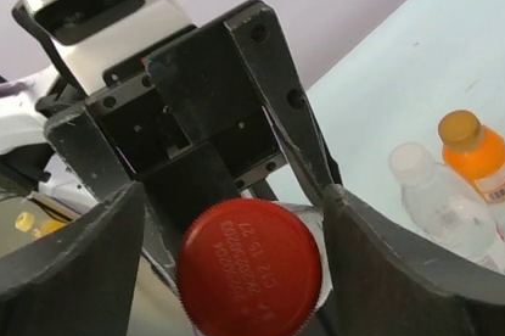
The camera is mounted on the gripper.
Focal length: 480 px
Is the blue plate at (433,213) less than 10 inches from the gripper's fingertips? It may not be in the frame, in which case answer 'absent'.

absent

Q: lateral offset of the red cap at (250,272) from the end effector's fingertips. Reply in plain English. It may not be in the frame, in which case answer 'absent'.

Best guess: 0.2 inches right.

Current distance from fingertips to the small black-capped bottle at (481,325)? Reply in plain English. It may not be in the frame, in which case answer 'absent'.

absent

